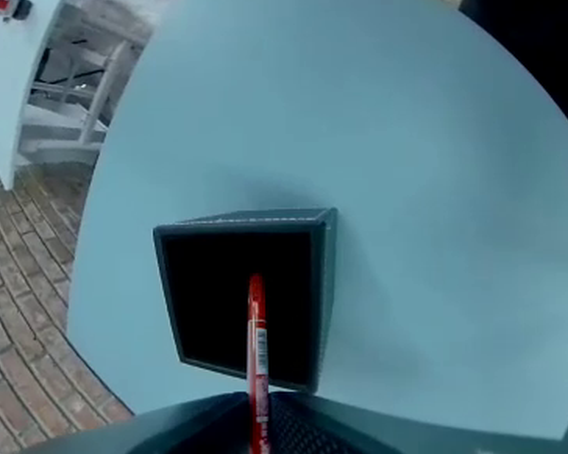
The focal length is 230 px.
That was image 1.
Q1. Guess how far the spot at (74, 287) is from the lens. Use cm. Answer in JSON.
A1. {"answer_cm": 30.5}

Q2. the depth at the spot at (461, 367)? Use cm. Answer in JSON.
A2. {"answer_cm": 15.9}

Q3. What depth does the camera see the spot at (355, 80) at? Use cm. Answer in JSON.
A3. {"answer_cm": 16.0}

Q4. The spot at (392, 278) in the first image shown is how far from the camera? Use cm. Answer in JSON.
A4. {"answer_cm": 17.0}

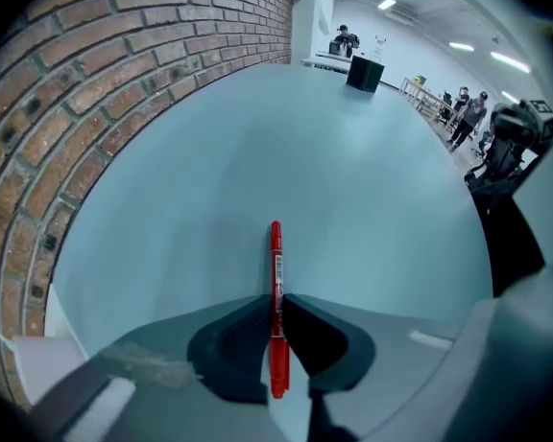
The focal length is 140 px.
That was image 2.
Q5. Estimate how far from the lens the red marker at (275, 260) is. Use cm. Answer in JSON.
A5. {"answer_cm": 11.8}

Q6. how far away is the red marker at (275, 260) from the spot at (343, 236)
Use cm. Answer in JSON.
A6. {"answer_cm": 6.7}

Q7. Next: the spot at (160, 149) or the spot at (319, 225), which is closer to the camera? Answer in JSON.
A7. {"answer": "spot at (319, 225)"}

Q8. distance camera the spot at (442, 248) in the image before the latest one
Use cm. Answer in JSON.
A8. {"answer_cm": 15.8}

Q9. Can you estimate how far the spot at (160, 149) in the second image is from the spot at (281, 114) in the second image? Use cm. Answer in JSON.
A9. {"answer_cm": 22.2}

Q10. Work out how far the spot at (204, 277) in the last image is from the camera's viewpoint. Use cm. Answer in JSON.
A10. {"answer_cm": 11.0}

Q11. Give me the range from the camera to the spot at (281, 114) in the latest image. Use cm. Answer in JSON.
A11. {"answer_cm": 23.2}

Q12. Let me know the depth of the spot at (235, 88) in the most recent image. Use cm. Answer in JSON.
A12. {"answer_cm": 31.9}

